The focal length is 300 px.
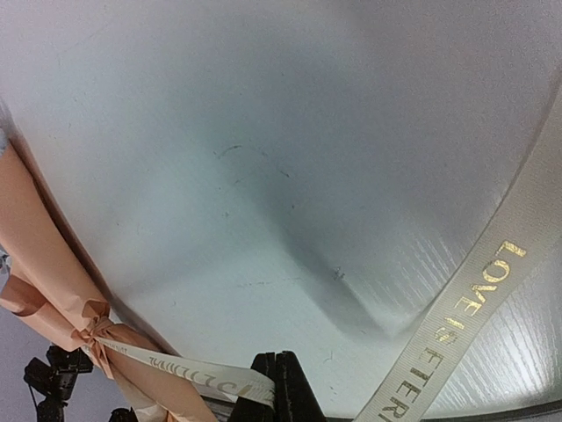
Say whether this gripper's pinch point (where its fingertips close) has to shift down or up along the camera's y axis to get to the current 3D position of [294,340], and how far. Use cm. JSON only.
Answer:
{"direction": "down", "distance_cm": 2.2}

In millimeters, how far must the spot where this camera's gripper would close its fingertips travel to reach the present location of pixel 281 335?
74

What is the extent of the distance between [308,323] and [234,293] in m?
0.045

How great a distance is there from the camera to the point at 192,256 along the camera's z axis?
0.540 feet

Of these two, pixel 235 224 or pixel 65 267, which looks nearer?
pixel 235 224

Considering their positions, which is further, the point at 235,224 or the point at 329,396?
the point at 235,224

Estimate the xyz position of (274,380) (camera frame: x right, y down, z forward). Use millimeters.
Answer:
(0, 44, 71)

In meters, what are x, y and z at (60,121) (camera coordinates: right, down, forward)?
(-0.153, -0.064, 0.172)

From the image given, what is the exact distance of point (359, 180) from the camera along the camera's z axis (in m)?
0.091

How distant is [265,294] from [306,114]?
0.095 meters

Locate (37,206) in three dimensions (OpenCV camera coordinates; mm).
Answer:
(-263, -6, 265)

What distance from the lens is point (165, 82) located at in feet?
0.354

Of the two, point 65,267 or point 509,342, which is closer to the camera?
point 509,342

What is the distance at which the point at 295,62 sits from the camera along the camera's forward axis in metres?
0.081

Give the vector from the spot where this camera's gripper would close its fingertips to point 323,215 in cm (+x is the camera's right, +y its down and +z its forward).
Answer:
(1.5, -5.0, 1.2)

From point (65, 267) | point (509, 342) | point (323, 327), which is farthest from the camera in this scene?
point (65, 267)

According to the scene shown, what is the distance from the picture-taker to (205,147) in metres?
0.116

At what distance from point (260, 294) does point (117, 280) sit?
0.636 ft

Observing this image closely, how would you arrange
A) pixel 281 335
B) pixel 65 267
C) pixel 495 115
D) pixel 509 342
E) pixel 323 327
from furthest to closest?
pixel 65 267 > pixel 281 335 > pixel 323 327 > pixel 509 342 > pixel 495 115

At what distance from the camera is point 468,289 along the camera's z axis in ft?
0.278

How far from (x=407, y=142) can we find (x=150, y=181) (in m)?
0.124

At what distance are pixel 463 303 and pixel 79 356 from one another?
0.720 meters

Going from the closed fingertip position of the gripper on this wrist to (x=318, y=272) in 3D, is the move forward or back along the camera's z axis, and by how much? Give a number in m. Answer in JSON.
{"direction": "forward", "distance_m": 0.028}

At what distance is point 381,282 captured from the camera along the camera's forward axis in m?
0.108

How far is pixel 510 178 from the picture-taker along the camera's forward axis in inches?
2.58

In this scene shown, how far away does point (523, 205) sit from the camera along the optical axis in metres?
0.064
